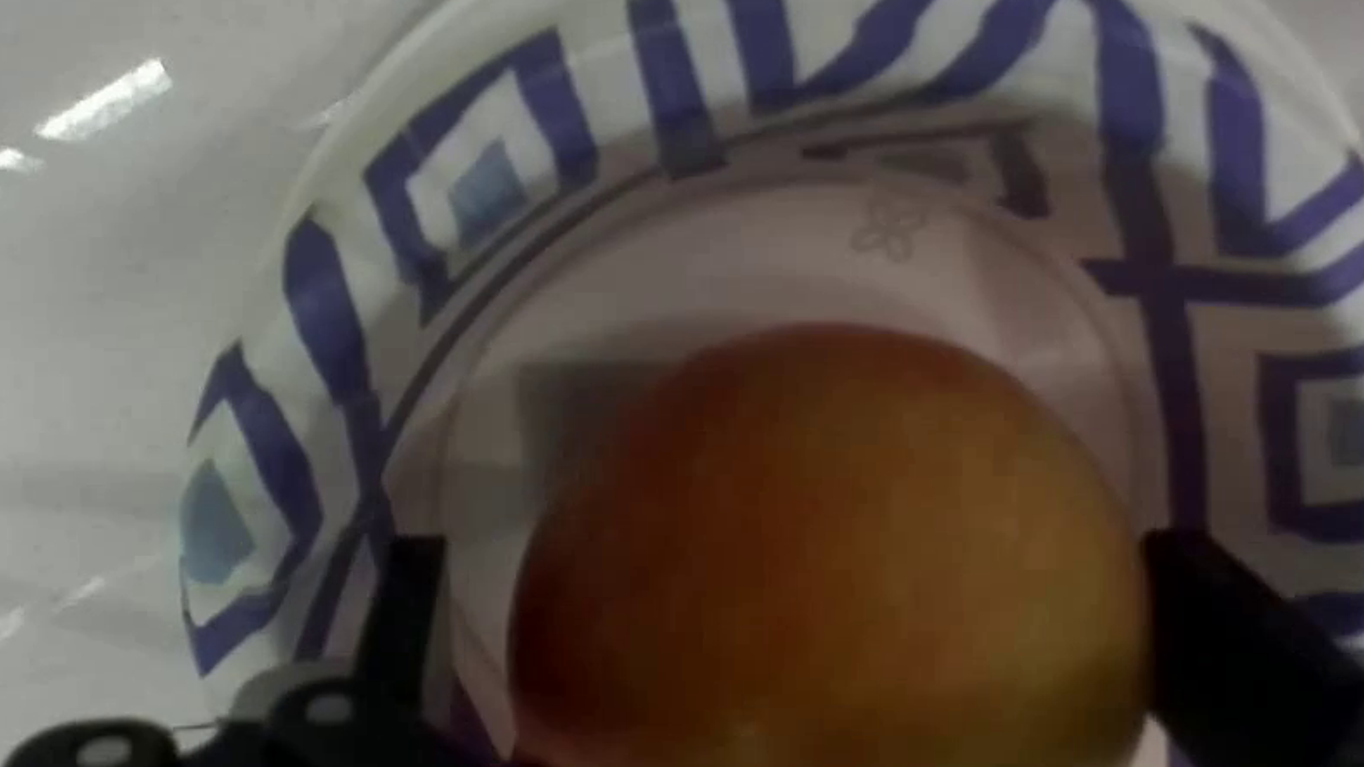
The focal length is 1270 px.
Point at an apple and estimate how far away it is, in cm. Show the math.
Position in the image: (828, 618)
Opposite edges: (513, 608), (1142, 580)
Span in the image = √((1142 − 513)² + (608 − 580)²) = 630 px
Actual span ≈ 7.3 cm
Distance = focal length × actual span ÷ span in the image = 1270 × 7.3 ÷ 630 = 14.7 cm
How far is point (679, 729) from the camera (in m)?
0.139
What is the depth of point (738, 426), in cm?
14.3
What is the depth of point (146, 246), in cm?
16.8
